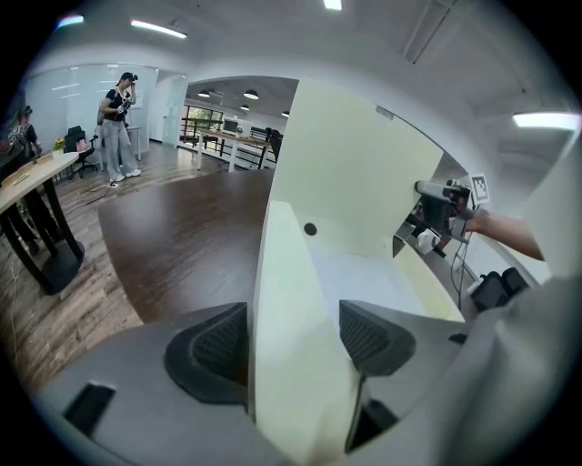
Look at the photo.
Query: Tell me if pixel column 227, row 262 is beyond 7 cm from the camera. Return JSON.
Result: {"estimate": true}
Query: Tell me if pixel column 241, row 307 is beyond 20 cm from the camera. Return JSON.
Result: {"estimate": false}
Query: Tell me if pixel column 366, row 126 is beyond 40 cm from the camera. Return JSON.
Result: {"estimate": false}
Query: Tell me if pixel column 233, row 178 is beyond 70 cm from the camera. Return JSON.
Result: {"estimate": false}
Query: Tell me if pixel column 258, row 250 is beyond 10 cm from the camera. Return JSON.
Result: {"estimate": true}
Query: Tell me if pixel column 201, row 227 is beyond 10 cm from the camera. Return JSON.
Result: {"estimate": true}
